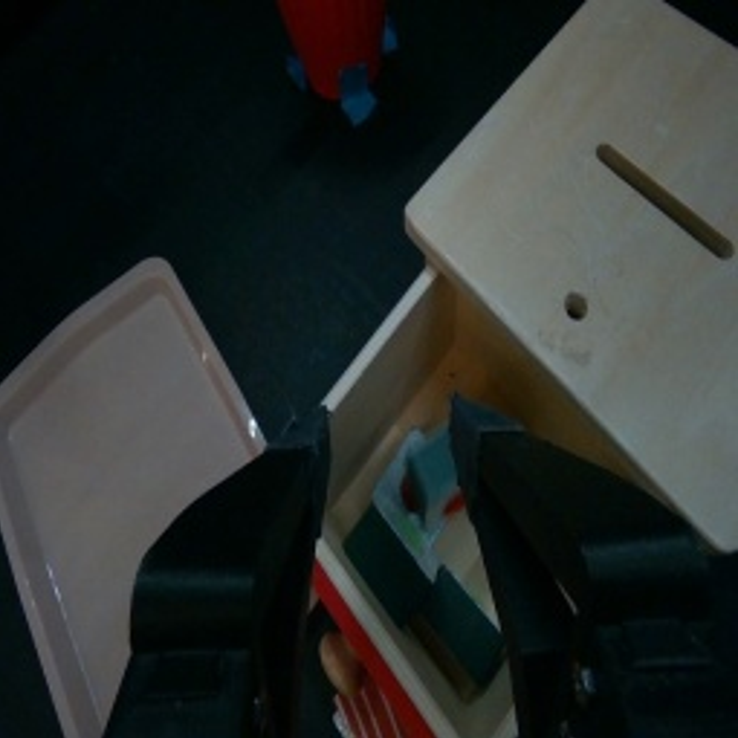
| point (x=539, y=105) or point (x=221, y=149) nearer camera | Point (x=539, y=105). |
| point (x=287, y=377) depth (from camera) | 277 millimetres. |
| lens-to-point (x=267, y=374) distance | 279 millimetres. |
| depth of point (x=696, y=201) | 175 millimetres. |
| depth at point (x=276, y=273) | 300 millimetres. |
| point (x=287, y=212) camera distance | 314 millimetres. |
